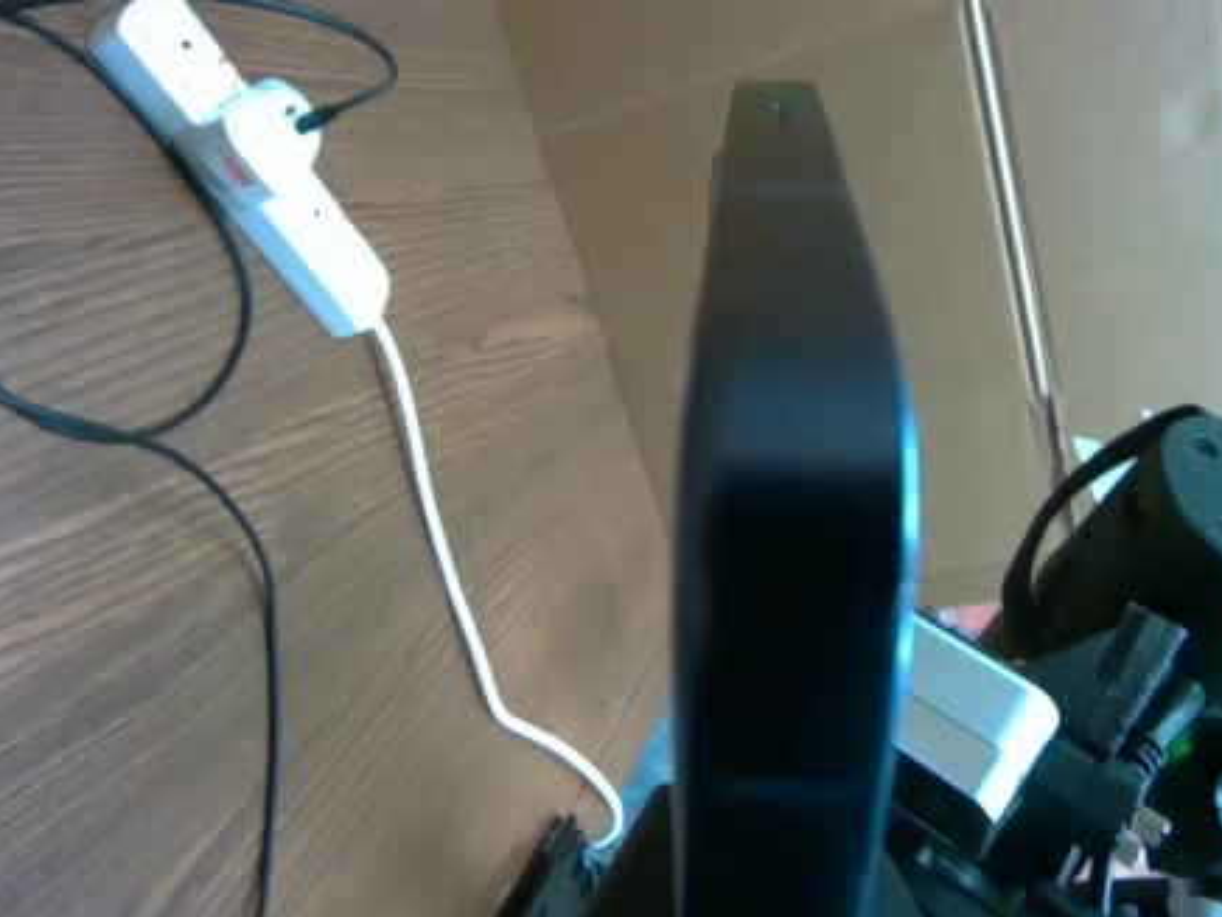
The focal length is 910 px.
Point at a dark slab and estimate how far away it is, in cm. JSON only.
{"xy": [791, 562], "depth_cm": 4.4}
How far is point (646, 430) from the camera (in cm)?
105.1
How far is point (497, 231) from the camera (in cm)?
82.9
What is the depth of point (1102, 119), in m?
0.83
